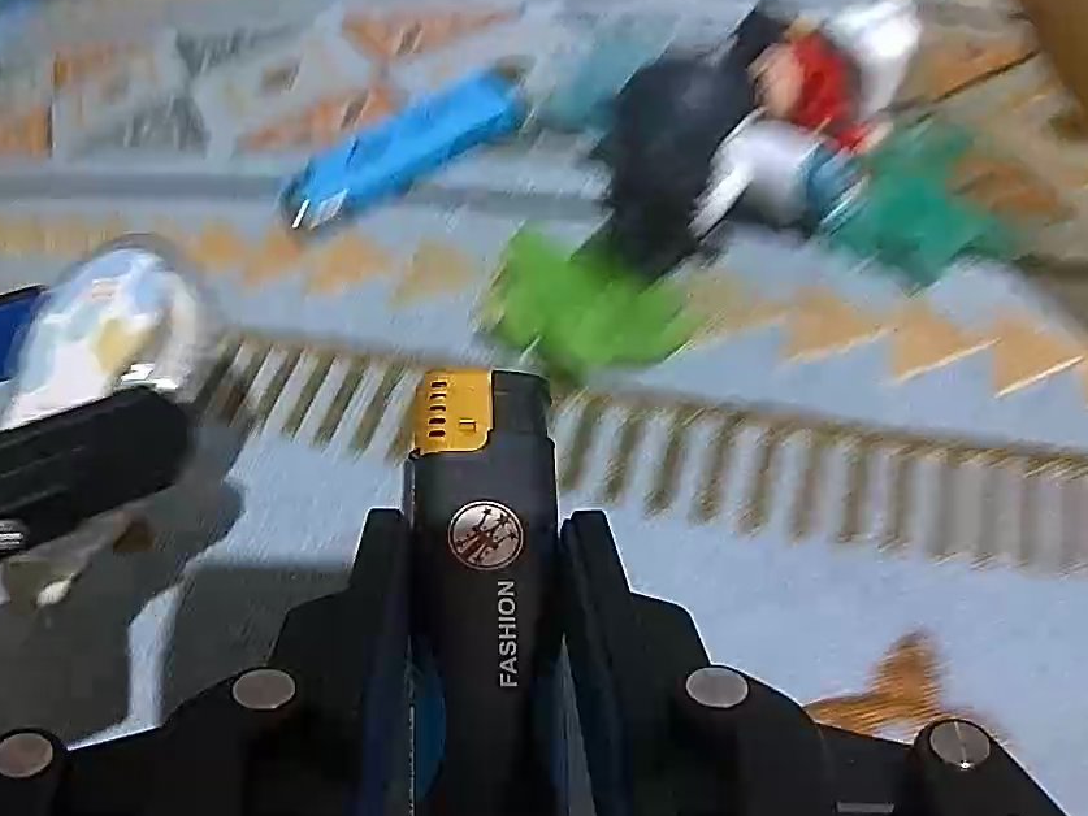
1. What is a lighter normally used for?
A lighter is normally used to make a small flame for lighting things such as candles.
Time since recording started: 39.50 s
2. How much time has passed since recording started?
39.50 s have passed since recording started.
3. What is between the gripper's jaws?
The gripper is holding a black lighter with a gold-coloured piece at its top.
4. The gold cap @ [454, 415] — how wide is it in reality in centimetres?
1.3 cm
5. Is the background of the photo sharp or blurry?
The background is blurry, with streaks that look like motion blur.
